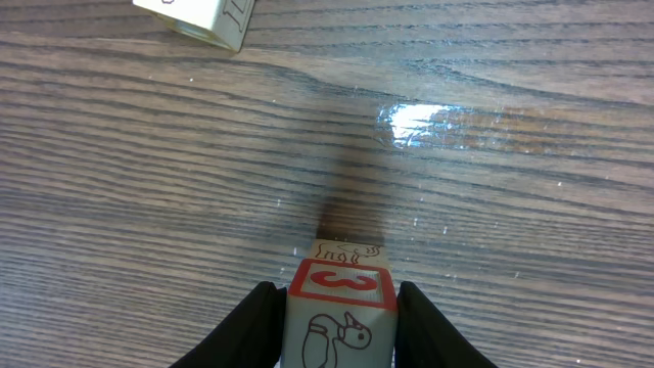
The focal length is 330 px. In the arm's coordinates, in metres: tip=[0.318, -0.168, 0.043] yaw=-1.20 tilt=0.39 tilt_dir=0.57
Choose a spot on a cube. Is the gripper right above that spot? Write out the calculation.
Cube: at (341, 305)
Where the gripper would land: (324, 302)
Gap right in the picture ≈ 0.005 m
Gap up in the picture ≈ 0.005 m
Picture right, in the arm's axes = (cos(yaw), sin(yaw)) = (cos(-1.20), sin(-1.20)) = (0.362, -0.932)
Picture up, in the arm's axes = (-sin(yaw), cos(yaw)) = (0.932, 0.362)
Move = gap right × picture right + gap up × picture up = 0.005 × (0.362, -0.932) + 0.005 × (0.932, 0.362) = (0.006, -0.003) m
New position = tip + move = (0.318, -0.168) + (0.006, -0.003) = (0.324, -0.171) m
Distance to move = √(0.006² + (-0.003)²) = 0.007 m
Lined up (within 0.02 m)? 0.007 < 0.02, so yes
